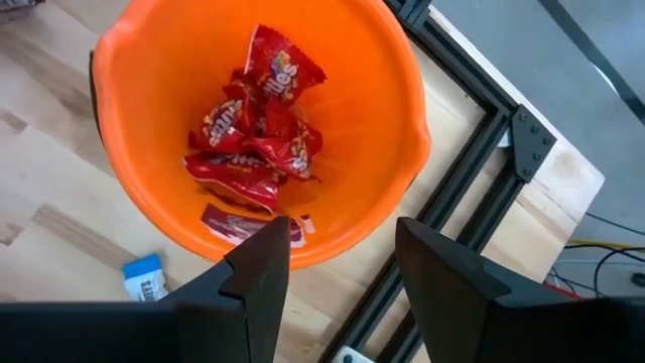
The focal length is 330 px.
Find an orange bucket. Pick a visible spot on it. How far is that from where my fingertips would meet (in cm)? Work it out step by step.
Where the fingertips would meet: pixel (352, 235), depth ≈ 10.9 cm
Orange bucket: pixel (403, 92), depth ≈ 19.1 cm
Forward = object depth - fingertip depth = 19.1 - 10.9 = 8.2 cm
Right of the fingertips ≈ 3.8 cm
Down from the fingertips ≈ -6.9 cm
Total distance = sqrt(forward^2 + right^2 + down^2) = sqrt(8.2^2 + 3.8^2 + (-6.9)^2) = 11.4 cm
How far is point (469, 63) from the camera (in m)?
0.320
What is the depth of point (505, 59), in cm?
132.8
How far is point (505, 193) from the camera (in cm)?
34.1
